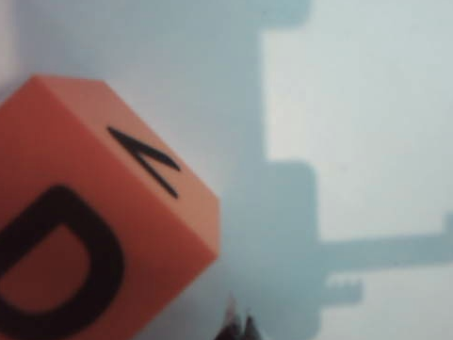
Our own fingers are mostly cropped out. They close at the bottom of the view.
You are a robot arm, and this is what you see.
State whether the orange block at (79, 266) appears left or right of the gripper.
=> Left.
